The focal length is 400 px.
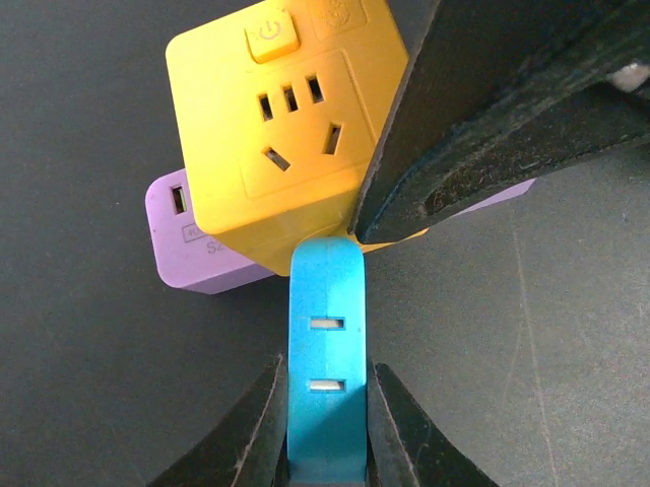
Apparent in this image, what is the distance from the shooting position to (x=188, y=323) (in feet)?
0.603

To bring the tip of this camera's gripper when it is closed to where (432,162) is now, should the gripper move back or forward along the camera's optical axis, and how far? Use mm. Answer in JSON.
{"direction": "back", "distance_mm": 35}

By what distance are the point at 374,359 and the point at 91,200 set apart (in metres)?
0.164

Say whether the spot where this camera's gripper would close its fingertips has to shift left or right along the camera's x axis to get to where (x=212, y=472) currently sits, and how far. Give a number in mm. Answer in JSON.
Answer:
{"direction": "left", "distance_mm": 16}

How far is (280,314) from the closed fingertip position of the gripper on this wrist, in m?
0.083

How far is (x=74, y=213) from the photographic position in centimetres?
20.7

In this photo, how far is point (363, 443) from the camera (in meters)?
0.078

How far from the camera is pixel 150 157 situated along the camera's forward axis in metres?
0.204

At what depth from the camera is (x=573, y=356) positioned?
152 millimetres

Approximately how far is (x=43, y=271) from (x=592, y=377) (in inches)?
10.07

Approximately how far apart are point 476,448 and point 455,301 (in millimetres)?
57

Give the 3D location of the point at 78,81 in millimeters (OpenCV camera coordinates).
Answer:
(-140, -93, 223)

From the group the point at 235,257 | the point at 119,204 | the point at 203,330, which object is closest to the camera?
the point at 235,257

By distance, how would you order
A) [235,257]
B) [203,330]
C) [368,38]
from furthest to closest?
[203,330] > [235,257] > [368,38]

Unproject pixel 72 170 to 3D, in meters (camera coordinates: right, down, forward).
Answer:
(-0.136, -0.041, 0.212)

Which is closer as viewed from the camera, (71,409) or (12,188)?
(71,409)

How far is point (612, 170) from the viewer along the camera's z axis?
162 mm

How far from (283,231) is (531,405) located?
0.123 m

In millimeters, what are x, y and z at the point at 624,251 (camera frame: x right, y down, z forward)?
(118, 2, 156)

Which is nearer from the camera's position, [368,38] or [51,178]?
[368,38]

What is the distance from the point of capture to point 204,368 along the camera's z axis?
17.8 centimetres

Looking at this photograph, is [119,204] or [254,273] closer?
[254,273]

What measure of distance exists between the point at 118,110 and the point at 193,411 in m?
0.161

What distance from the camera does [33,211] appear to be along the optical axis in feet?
0.695

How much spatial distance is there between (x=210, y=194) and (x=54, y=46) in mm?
223

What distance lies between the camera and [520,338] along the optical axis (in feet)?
0.515

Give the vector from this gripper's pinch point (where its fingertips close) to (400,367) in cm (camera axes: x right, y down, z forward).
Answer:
(3.0, 1.7, 6.8)
